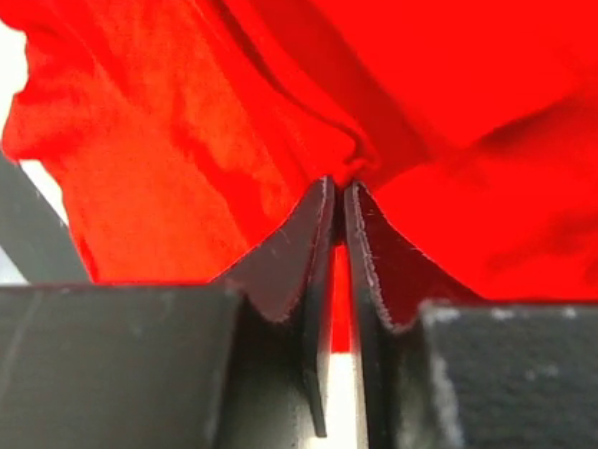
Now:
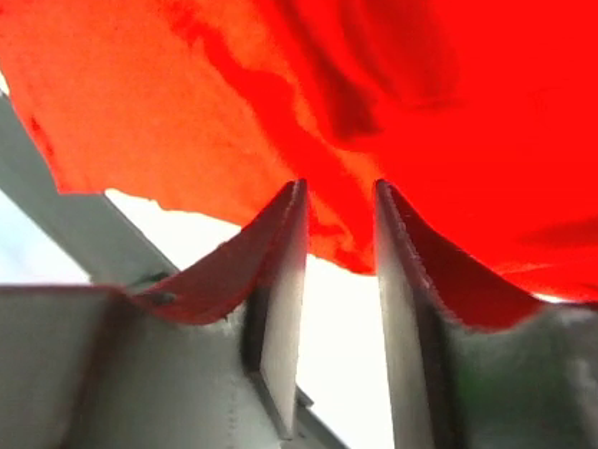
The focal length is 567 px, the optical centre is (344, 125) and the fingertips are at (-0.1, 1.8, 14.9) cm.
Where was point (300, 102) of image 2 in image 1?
[264, 194]
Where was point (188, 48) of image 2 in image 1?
[185, 160]
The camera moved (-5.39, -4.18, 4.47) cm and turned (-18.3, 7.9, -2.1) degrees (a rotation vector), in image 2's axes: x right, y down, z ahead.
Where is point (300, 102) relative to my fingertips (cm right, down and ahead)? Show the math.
In image 1: (264, 194)
Lens distortion: small
Corrected for the turn = (264, 194) rotated by (18.3, -7.9, 2.1) degrees = (181, 5)
Disparity in x = 181 - 300 = -119 px
Pixels from centre = 181 - 344 = -163 px
Depth = (focal length · move right - pixels from centre · move ahead) / disparity = (567 · (-5.39) - (-163) · 4.47) / (-119) = (-3056.13 - (-728.61)) / (-119) = -2327.52 / (-119) = 19.6 cm
Right of the camera = (x - centre x) · depth / focal length = (300 - 344) · 19.6 / 567 = -1.5 cm
Down from the camera = (y - centre y) · depth / focal length = (102 - 125) · 19.6 / 567 = -0.8 cm
Offset = (right, down, depth) - fingertips = (-1.5, -0.8, 19.6) - (-0.1, 1.8, 14.9) = (-1.4, -2.6, 4.7) cm
If I closed now, would that point be between the fingertips? no
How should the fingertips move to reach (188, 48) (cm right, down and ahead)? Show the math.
In image 1: (185, 160)
Lens distortion: small
Corrected for the turn = (185, 160) rotated by (18.3, -7.9, 2.1) degrees = (91, -36)
Disparity in x = 91 - 188 = -97 px
Pixels from centre = 91 - 344 = -253 px
Depth = (focal length · move right - pixels from centre · move ahead) / disparity = (567 · (-5.39) - (-253) · 4.47) / (-97) = (-3056.13 - (-1130.91)) / (-97) = -1925.22 / (-97) = 19.8 cm
Right of the camera = (x - centre x) · depth / focal length = (188 - 344) · 19.8 / 567 = -5.4 cm
Down from the camera = (y - centre y) · depth / focal length = (48 - 125) · 19.8 / 567 = -2.7 cm
Offset = (right, down, depth) - fingertips = (-5.4, -2.7, 19.8) - (-0.1, 1.8, 14.9) = (-5.3, -4.5, 4.9) cm
If I closed now, would that point be between the fingertips? no
